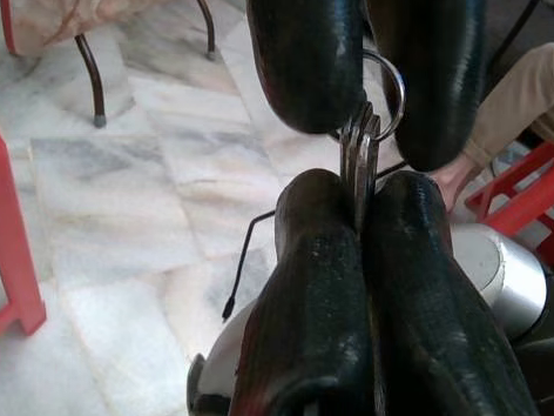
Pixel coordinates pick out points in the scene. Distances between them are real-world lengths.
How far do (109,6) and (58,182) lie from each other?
1.165 feet

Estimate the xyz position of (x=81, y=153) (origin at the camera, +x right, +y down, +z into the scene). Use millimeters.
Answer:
(-408, -116, 1033)

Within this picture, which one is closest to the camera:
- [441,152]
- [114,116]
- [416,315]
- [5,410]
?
[416,315]

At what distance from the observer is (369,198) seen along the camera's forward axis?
0.086 m

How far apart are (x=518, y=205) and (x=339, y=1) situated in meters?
1.321

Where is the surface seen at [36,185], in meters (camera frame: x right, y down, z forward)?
(-0.461, -0.045, 0.957)

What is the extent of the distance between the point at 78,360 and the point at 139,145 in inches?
19.06

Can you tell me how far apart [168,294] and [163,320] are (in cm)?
5.0

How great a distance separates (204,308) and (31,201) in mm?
386

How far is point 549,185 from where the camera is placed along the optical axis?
113.8cm

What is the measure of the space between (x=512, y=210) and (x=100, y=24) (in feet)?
3.555

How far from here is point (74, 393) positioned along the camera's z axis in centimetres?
77.3

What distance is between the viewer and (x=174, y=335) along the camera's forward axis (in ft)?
2.829

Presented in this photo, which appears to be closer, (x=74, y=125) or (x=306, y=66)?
(x=306, y=66)

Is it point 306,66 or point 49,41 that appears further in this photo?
point 49,41

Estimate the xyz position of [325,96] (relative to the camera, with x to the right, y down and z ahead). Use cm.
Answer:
(0.7, -1.6, 6.9)

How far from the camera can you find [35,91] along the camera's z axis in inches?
42.84

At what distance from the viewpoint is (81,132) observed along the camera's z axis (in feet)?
3.482

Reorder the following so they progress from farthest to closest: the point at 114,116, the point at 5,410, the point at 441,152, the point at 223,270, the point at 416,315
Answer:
the point at 114,116, the point at 223,270, the point at 5,410, the point at 441,152, the point at 416,315

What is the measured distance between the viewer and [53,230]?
91.6 cm

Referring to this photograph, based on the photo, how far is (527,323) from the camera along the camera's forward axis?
286 millimetres

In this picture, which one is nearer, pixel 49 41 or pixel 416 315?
pixel 416 315

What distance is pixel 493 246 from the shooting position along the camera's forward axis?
292 millimetres
